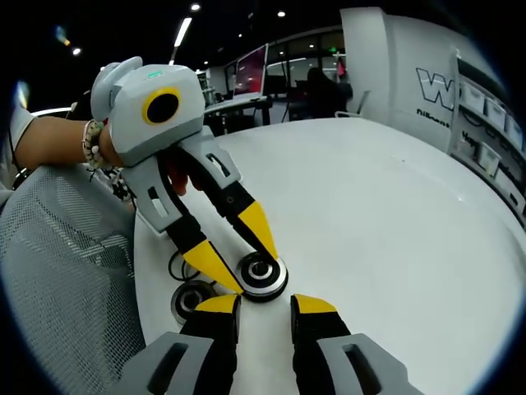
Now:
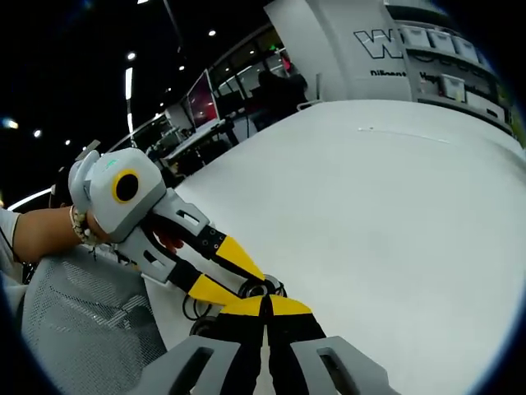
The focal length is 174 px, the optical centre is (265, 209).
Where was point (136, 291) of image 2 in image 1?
[122, 230]
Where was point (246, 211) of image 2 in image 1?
[264, 189]
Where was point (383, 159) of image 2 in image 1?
[406, 193]
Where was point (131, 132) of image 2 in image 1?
hidden
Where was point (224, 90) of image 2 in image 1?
[272, 71]
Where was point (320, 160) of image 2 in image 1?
[349, 169]
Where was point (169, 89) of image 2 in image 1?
[222, 49]
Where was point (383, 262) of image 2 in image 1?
[382, 285]
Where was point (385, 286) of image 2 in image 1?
[377, 308]
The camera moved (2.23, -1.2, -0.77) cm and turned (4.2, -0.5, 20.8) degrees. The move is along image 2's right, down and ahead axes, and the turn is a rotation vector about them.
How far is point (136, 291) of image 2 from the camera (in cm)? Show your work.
Same point in image 1: (122, 230)
Lens distortion: too large to triangulate
Depth ≈ 21.0 cm
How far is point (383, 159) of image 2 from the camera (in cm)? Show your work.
Same point in image 1: (406, 193)
Lens distortion: too large to triangulate
Depth ≈ 24.5 cm
